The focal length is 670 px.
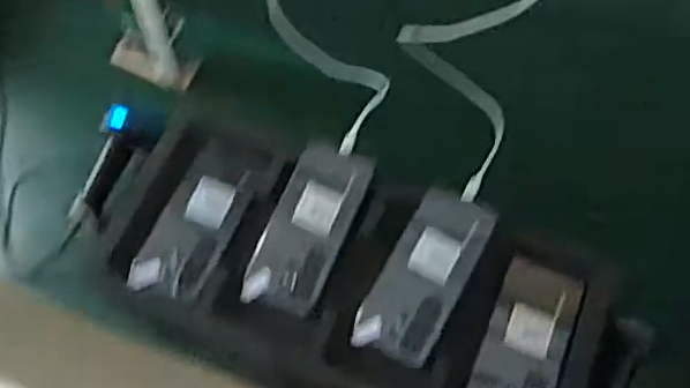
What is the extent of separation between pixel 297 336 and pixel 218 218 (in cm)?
14.9

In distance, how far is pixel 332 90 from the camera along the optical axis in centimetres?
83.7

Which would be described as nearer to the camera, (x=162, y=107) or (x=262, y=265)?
(x=262, y=265)

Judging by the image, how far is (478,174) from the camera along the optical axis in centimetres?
67.8

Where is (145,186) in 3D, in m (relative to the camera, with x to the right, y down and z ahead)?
(-0.205, -0.008, 0.691)

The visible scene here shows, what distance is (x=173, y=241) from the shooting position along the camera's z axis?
2.230 ft

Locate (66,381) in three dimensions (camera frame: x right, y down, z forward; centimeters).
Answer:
(-61.5, 41.4, 147.9)

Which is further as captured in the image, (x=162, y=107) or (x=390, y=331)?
(x=162, y=107)

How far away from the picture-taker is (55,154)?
2.819 ft

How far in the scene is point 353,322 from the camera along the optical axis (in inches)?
25.51

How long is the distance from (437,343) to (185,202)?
0.296m

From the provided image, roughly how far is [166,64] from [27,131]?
19.4 cm

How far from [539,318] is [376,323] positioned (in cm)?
15.8

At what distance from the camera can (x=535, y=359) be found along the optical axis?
0.625 m

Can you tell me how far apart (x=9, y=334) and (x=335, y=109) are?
1.059m

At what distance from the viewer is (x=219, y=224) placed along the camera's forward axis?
692 millimetres

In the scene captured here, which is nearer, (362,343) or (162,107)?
(362,343)

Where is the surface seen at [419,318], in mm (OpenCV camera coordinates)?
(71, 118, 635)

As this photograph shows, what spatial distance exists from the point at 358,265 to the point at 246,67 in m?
0.340

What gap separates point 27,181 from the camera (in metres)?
0.853

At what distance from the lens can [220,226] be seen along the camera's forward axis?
2.267ft
